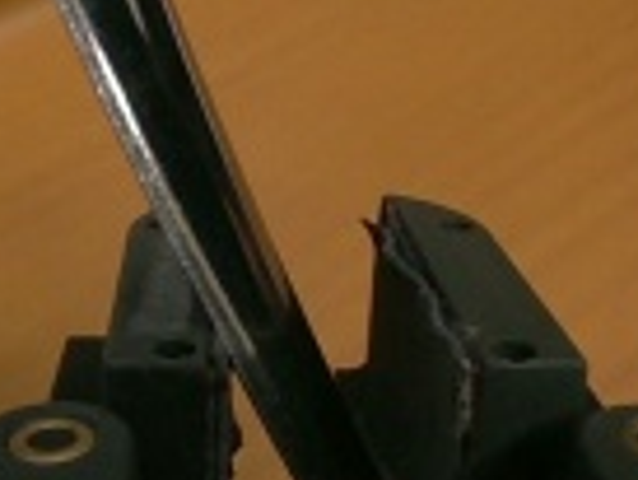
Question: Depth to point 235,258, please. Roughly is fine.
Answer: Approximately 3in.

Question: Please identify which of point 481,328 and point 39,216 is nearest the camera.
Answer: The closer one is point 481,328.

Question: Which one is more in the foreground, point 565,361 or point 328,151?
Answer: Point 565,361, I think.

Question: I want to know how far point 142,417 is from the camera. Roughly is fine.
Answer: I'd say 3in.

